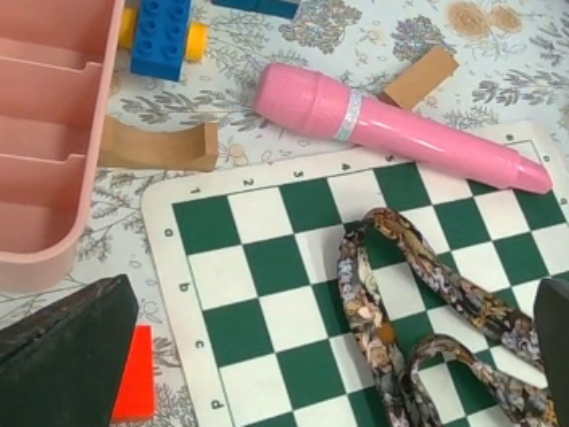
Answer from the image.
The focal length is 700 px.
Which lies at the greater depth: the spot at (271, 128) or the spot at (7, 360)?
(1) the spot at (7, 360)
(2) the spot at (271, 128)
=> 2
Checking: how far is the spot at (506, 281) from my camera right now?
(1) 1777 mm
(2) 3351 mm
(3) 500 mm
(4) 942 mm
=> 3
Pick the nearer of the spot at (434, 116) and the spot at (102, 31).
(1) the spot at (102, 31)
(2) the spot at (434, 116)
=> 1
the camera and the spot at (473, 192) more than 240 mm apart?
(1) No
(2) Yes
=> 2
